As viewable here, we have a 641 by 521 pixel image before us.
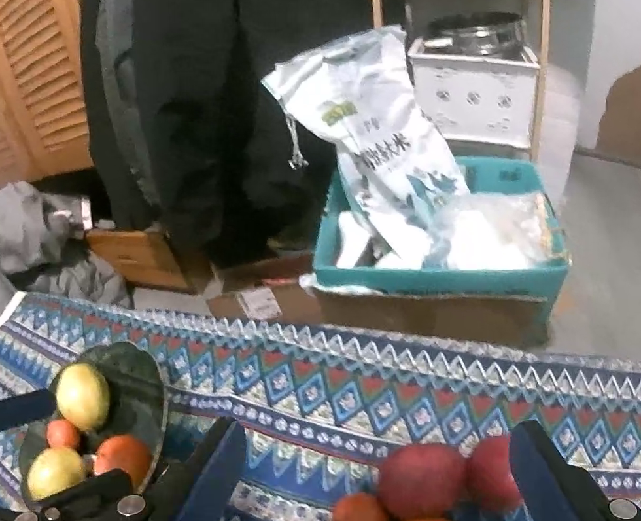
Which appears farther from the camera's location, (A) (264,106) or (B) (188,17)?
(A) (264,106)

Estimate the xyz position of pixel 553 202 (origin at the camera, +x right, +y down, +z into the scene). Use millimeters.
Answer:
(681, -195, 1056)

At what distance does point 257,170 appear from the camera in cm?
69.3

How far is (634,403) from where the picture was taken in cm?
28.7

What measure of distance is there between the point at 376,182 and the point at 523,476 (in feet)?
1.66

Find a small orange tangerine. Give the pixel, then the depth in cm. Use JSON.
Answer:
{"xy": [361, 520], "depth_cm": 25.9}

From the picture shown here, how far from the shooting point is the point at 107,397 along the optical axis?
1.356ft

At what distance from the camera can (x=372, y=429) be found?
0.35 meters

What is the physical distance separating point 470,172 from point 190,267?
71.3cm

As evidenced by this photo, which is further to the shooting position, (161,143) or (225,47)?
(161,143)

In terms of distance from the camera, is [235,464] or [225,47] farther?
[225,47]

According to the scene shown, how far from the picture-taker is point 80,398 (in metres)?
0.39

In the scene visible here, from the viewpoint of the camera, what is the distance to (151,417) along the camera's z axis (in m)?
0.40

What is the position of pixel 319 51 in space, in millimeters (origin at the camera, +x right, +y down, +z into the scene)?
(-10, -286, 499)

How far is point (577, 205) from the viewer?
1.10 m

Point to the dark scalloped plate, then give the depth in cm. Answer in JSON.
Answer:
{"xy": [145, 382], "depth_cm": 40.8}

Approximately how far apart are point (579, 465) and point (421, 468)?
168 mm

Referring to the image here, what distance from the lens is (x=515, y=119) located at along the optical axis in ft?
2.05

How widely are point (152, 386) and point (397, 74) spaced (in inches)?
21.11
